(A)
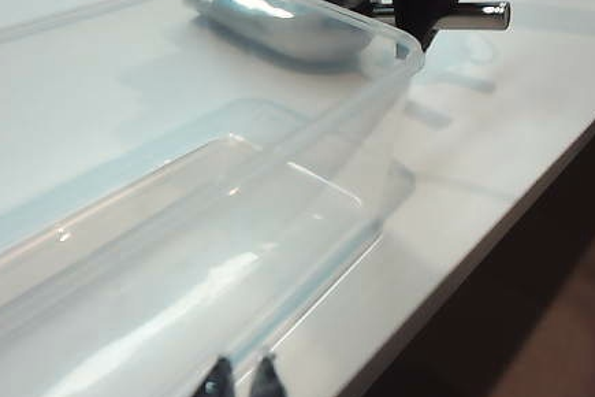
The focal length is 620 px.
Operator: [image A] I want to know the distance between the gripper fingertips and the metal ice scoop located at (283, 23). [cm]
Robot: It measures 26.7 centimeters.
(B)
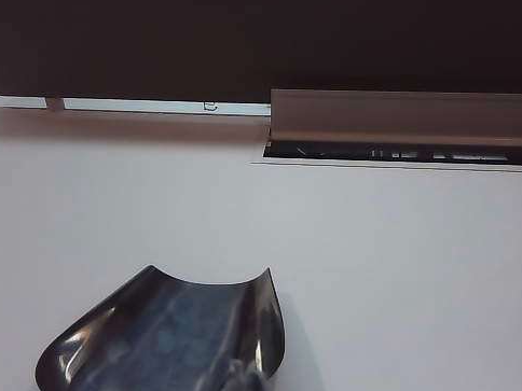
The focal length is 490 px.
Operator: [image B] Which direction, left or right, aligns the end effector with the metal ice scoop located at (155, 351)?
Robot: Going by the photo, left.
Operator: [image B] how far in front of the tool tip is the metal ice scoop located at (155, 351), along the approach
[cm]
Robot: It's 13.5 centimeters.
